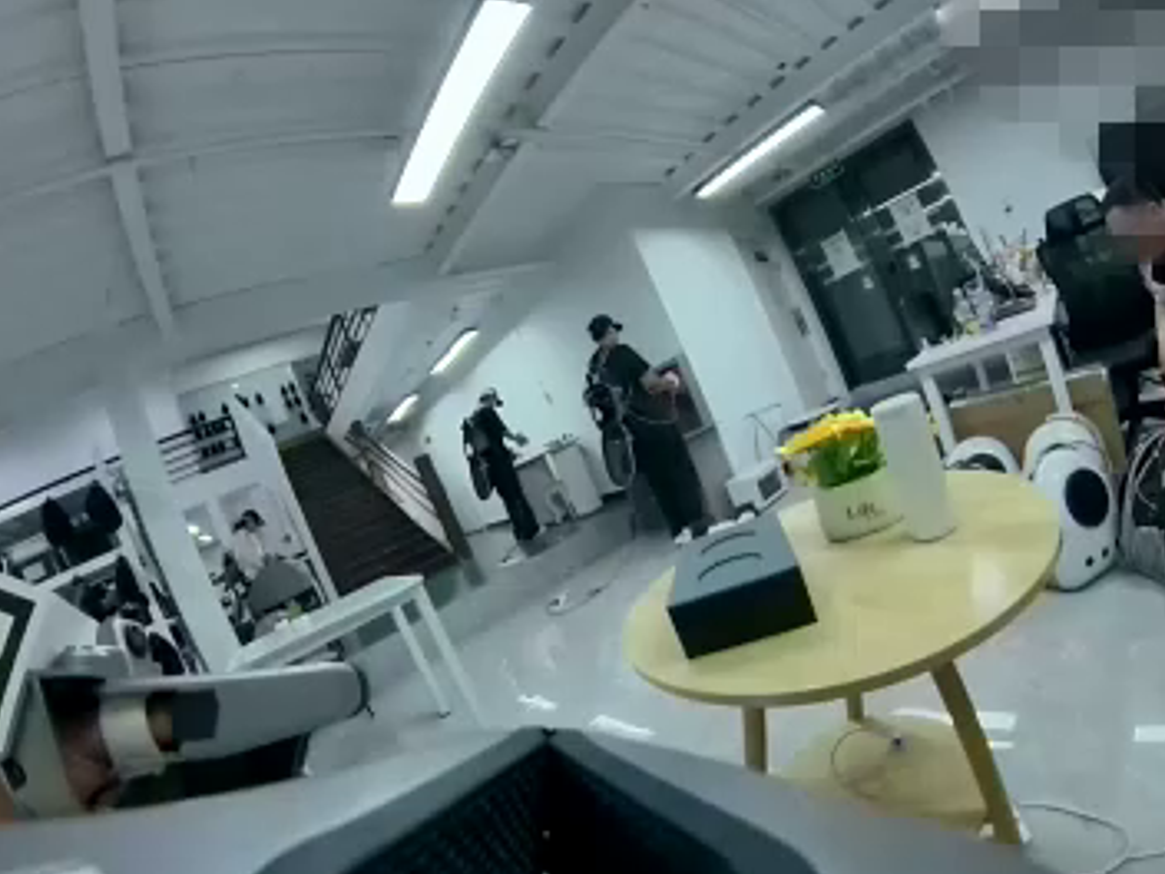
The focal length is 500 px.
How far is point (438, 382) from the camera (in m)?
5.021
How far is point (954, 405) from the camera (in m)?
1.762
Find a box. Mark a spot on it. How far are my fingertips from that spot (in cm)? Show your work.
Where the fingertips would meet: pixel (522, 721), depth ≈ 10.7 cm
Box: pixel (739, 597), depth ≈ 50.6 cm
Ahead = object depth - fingertip depth = 50.6 - 10.7 = 39.9 cm
Right of the fingertips ≈ 20.5 cm
Down from the fingertips ≈ 6.6 cm
Total distance = √(ahead² + right² + down²) = √(39.9² + 20.5² + 6.6²) = 45.3 cm
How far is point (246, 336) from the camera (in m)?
3.006
